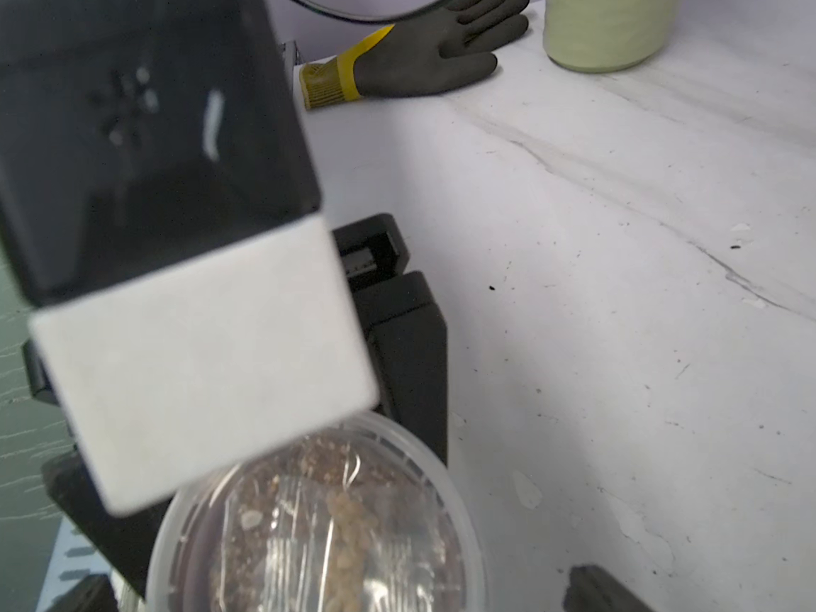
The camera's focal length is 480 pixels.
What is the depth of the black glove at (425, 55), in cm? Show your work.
True size: about 21.7 cm
Endpoints: (317, 107), (519, 12)
Apparent size = sqrt((519 - 317)^2 + (107 - 12)^2) = 223 px
Depth = focal length * true size / apparent size = 480 * 21.7 / 223 = 46.7 cm
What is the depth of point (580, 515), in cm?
21.8
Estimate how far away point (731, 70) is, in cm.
37.3
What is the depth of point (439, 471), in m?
0.10
